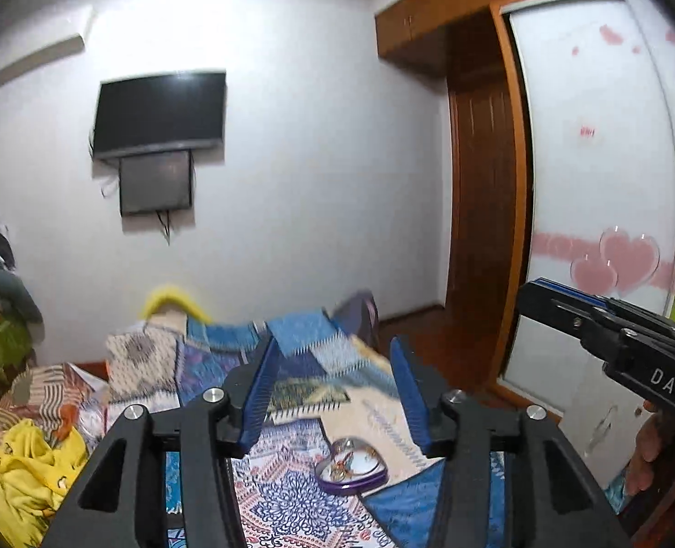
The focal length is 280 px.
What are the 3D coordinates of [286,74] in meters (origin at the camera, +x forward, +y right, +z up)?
(1.349, -0.301, 1.179)

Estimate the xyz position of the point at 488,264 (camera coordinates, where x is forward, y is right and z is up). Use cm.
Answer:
(186.2, 110.9, 6.8)

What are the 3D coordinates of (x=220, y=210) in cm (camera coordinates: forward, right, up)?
(138.0, -62.0, 33.5)

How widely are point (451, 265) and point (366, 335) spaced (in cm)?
105.6

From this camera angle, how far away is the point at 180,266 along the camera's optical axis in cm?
133.2

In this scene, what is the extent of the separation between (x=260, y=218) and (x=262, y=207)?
64 millimetres

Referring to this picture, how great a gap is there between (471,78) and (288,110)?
1.453 metres

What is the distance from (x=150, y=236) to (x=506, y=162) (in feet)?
7.335

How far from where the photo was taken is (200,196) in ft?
4.301

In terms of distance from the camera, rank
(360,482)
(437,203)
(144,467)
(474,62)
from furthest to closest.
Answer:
1. (437,203)
2. (474,62)
3. (360,482)
4. (144,467)

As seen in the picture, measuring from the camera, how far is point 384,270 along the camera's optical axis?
1.999 m

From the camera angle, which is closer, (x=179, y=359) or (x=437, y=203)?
(x=179, y=359)

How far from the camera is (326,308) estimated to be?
1827 mm

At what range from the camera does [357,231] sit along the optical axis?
1.820 meters

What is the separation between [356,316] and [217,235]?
918 mm

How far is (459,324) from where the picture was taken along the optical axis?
2.136 metres

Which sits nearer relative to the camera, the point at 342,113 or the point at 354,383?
the point at 354,383

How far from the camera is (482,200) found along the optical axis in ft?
6.016

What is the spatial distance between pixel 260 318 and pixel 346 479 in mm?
1390

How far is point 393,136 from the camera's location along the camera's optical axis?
5.901ft

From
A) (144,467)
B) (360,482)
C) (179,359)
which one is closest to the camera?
(144,467)

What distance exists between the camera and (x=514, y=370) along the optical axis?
1145 mm

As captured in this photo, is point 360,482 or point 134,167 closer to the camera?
point 360,482
